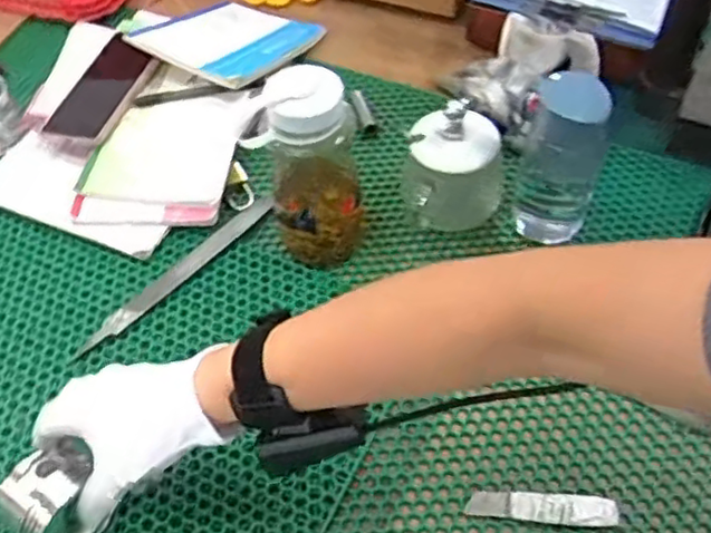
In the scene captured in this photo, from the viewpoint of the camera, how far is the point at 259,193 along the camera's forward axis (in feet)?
2.426

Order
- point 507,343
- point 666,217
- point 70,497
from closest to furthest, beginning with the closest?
point 507,343
point 70,497
point 666,217

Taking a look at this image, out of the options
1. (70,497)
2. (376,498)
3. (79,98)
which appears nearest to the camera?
(70,497)

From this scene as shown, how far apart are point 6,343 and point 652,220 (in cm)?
59.5

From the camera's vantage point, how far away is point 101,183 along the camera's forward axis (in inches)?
28.20

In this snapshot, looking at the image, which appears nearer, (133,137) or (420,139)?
(420,139)

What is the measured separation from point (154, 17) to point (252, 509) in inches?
23.59

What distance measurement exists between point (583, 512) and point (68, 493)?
1.172 ft

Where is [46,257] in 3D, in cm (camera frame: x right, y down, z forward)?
(-28.9, -0.9, 69.8)

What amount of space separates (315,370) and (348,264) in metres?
0.280

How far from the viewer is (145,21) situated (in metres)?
0.874

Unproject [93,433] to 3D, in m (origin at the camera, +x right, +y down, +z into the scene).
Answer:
(-0.166, 0.106, 0.472)

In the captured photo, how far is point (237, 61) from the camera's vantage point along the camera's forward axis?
78.5 cm

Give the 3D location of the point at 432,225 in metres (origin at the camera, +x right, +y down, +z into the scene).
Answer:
(0.071, -0.037, 0.683)

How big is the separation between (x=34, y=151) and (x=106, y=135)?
82 mm

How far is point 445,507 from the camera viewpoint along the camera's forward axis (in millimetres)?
547

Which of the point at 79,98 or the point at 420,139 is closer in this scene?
the point at 420,139

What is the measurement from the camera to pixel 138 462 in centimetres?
44.8

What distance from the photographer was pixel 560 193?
2.307 feet

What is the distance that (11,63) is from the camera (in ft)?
2.850

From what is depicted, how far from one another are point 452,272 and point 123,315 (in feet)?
1.202

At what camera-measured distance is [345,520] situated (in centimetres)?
54.2

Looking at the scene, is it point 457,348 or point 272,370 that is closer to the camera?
point 457,348
